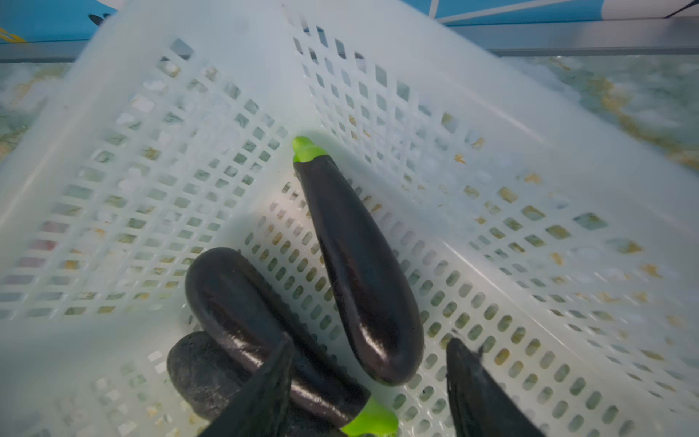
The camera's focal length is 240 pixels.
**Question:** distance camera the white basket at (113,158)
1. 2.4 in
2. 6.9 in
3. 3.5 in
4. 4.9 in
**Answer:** 4

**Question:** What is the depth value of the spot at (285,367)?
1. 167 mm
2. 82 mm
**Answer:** 2

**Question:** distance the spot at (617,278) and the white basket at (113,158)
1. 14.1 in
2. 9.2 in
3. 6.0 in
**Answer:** 2

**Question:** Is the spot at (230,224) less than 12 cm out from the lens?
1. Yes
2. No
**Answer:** 2

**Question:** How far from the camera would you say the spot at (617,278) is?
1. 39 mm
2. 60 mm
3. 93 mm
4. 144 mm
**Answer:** 3

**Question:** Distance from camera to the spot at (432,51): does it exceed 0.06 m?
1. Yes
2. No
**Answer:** 1

